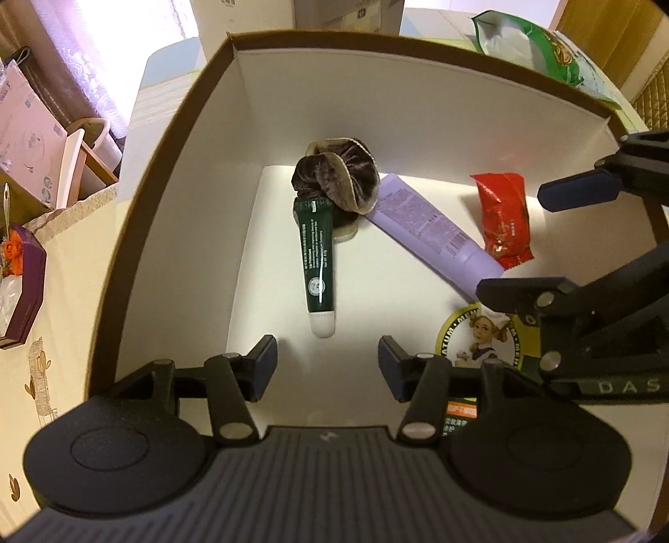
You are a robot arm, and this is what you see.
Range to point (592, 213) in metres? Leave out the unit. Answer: 0.156
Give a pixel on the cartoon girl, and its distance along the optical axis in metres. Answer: (480, 338), 0.182 m
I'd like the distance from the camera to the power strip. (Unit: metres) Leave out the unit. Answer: not in frame
